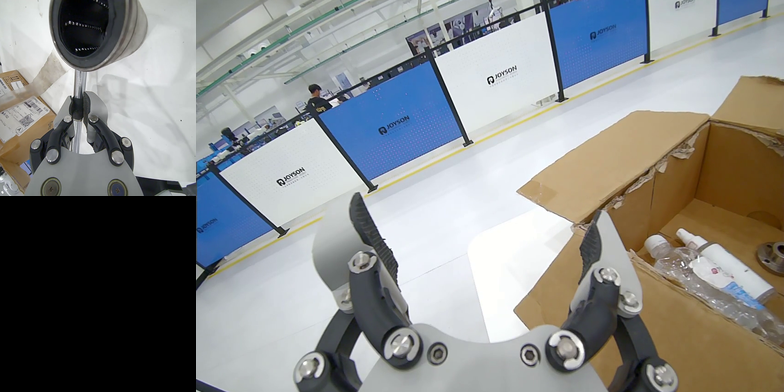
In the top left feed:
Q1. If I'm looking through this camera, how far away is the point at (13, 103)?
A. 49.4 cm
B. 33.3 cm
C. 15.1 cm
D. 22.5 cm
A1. D

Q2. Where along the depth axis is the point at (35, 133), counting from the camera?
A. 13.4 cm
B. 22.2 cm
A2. B

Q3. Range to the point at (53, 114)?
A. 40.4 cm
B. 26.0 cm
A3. B

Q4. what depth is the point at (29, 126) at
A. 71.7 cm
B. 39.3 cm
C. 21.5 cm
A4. C

